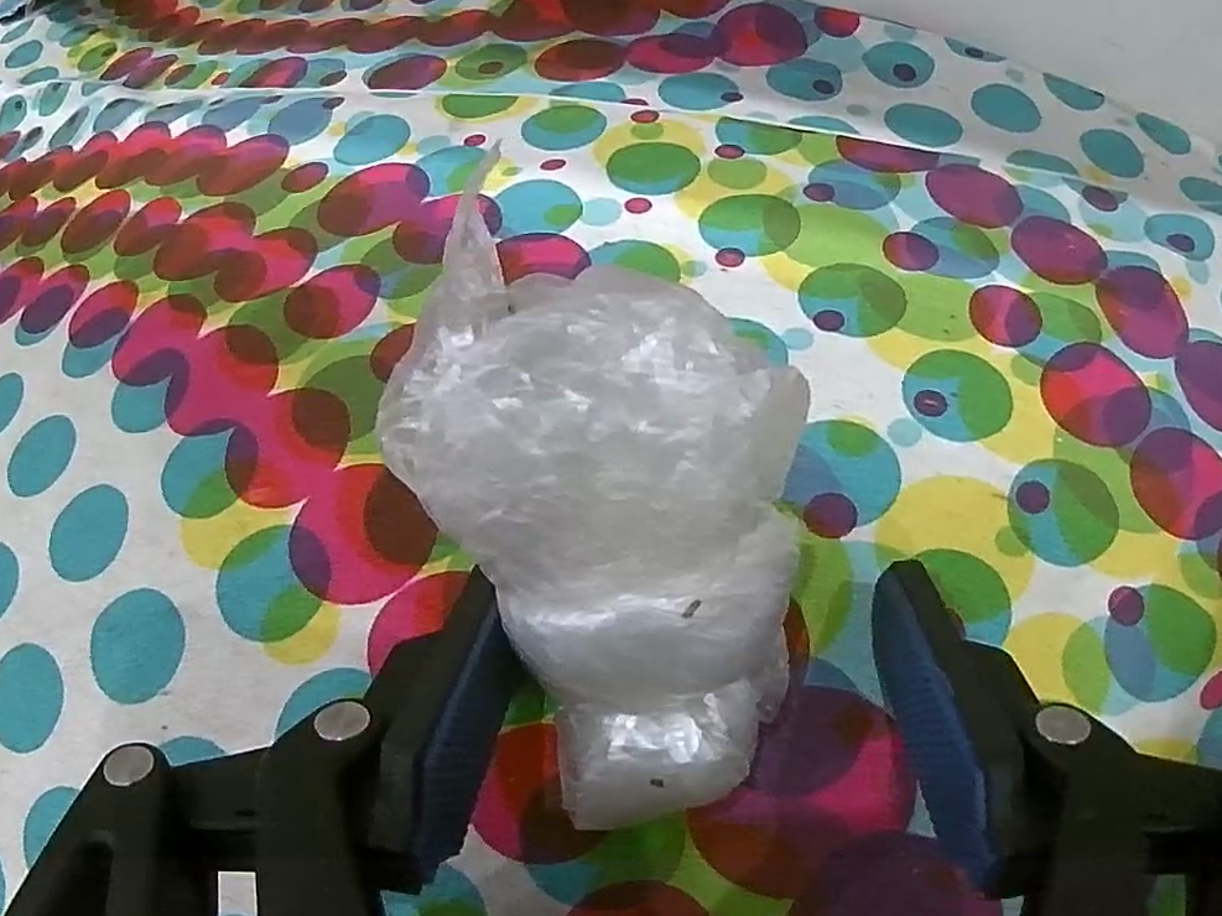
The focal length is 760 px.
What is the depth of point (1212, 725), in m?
0.099
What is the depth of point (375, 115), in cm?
21.8
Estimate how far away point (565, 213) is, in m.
0.188
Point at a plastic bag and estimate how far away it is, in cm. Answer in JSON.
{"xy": [589, 432], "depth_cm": 8.6}
